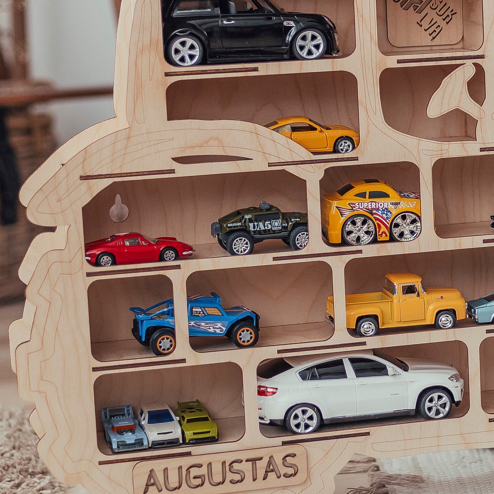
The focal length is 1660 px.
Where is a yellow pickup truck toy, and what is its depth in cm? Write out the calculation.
Position in the image: (400, 306)
Endpoints: (327, 311), (464, 302)
Size in the image = sqrt((464 - 327)^2 + (311 - 302)^2) = 137 px
Actual size ≈ 9.4 cm
Distance = focal length * actual size / size in the image = 1660 * 9.4 / 137 = 113.9 cm
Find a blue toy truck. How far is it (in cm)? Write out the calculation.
Position in the image: (197, 322)
Endpoints: (134, 325), (259, 321)
Size in the image = sqrt((259 - 134)^2 + (325 - 321)^2) = 125 px
Actual size ≈ 8.4 cm
Distance = focal length * actual size / size in the image = 1660 * 8.4 / 125 = 111.6 cm
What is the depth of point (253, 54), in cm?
110.4
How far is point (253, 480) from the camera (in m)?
1.111
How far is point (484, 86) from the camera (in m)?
1.144
